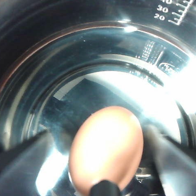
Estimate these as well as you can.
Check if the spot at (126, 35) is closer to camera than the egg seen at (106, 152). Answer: nope
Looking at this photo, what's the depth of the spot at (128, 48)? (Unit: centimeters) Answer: Depth: 15.4 cm.
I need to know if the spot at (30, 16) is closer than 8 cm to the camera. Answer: nope
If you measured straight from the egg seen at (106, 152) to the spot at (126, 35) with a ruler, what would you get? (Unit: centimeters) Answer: About 9.2 cm.
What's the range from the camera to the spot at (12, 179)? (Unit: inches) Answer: About 3.5 in.
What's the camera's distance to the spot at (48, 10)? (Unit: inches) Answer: The spot at (48, 10) sits about 4.5 in away.
